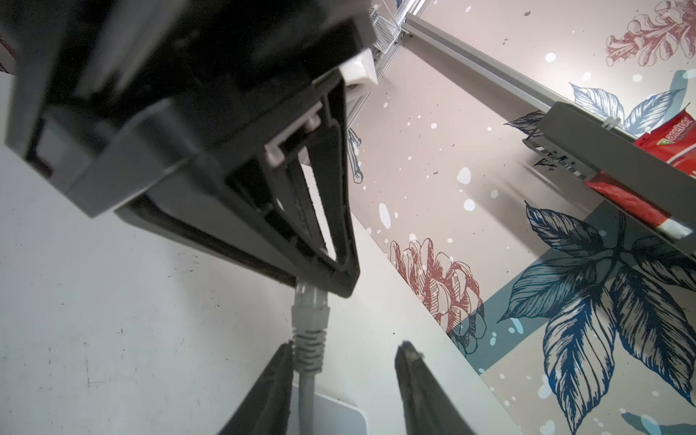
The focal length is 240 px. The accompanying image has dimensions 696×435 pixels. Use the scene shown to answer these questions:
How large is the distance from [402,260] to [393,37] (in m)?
0.495

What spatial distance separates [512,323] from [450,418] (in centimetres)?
53.1

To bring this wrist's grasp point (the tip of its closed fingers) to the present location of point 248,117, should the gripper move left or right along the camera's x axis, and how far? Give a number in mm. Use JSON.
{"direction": "left", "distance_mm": 19}

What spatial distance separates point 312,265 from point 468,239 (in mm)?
526

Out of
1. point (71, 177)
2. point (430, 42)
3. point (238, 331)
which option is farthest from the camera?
point (430, 42)

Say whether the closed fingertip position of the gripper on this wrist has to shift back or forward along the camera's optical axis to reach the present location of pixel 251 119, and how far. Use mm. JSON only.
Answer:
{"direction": "back", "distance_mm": 43}

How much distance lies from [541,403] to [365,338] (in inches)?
14.84

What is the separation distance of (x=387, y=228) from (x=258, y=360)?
45.2 cm

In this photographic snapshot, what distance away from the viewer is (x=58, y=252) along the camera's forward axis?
0.633 ft

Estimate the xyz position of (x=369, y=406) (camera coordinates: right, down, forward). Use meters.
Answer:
(0.025, 0.198, 0.267)

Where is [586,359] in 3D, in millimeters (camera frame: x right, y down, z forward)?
(407, 231, 414)

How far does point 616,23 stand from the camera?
1.355 feet

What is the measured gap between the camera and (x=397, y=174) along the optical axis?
2.051 feet

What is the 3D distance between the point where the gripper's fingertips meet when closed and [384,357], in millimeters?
279

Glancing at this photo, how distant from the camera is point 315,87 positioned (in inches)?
2.80

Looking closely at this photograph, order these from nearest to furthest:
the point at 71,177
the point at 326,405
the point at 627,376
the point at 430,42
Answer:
the point at 71,177 < the point at 326,405 < the point at 627,376 < the point at 430,42

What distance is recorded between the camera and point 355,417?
0.732 feet

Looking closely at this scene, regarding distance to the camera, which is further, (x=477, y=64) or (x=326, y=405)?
(x=477, y=64)

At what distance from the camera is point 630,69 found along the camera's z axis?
1.314 ft

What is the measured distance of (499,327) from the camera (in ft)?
1.589

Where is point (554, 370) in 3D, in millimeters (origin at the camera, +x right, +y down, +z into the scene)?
(371, 262, 435)

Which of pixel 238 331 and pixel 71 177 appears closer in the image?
pixel 71 177

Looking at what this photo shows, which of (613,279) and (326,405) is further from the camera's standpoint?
(613,279)

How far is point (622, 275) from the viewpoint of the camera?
0.399m

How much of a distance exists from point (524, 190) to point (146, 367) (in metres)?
0.598

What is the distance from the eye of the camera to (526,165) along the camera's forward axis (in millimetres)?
480

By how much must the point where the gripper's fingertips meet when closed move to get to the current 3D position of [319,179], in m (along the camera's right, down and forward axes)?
(-0.010, -0.063, 0.003)
